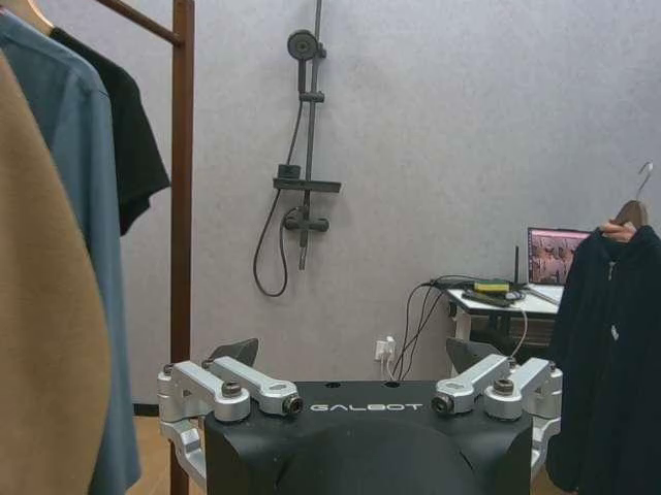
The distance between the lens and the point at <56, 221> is 42.3 cm.
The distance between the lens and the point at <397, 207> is 180.3 cm.
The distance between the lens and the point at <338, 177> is 178.7 cm.
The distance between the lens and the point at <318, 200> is 179.9 cm.
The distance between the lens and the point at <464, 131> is 176.3 cm.
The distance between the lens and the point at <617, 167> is 178.1 cm.
